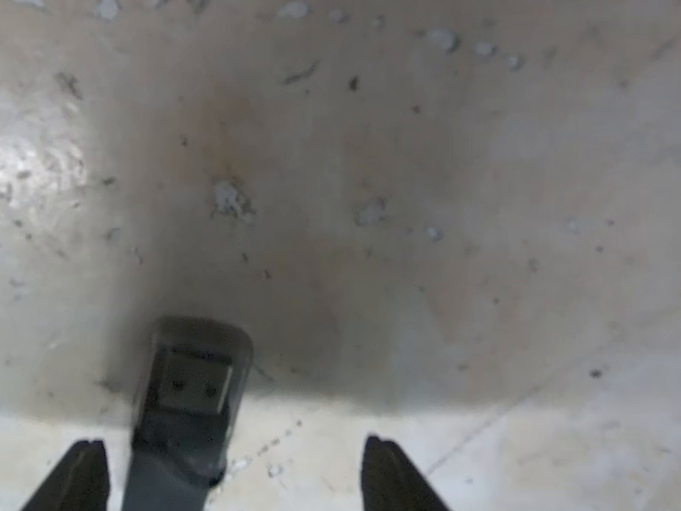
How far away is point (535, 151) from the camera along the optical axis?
3.58 inches

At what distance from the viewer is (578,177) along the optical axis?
96 millimetres

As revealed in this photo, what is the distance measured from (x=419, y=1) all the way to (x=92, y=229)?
0.061 metres

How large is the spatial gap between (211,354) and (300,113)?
4.7 centimetres

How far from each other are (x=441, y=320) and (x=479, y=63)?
4.6 cm

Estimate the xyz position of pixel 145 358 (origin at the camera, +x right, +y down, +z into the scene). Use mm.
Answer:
(-38, 19, 94)

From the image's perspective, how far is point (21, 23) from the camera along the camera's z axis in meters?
0.058

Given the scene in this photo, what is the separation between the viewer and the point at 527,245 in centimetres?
10.1

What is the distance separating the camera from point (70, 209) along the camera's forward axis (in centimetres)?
7.4

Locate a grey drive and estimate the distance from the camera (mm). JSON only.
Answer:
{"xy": [181, 445], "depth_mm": 98}

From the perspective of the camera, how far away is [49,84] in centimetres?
6.3

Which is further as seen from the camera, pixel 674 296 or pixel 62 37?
pixel 674 296

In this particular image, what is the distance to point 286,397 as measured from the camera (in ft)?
0.354

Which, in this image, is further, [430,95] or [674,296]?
[674,296]

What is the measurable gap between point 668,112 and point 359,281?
55 mm

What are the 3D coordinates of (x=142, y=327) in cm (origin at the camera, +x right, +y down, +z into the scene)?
(-3.7, 1.3, 9.0)

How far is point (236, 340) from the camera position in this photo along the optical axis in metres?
0.096

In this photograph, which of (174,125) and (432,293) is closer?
(174,125)
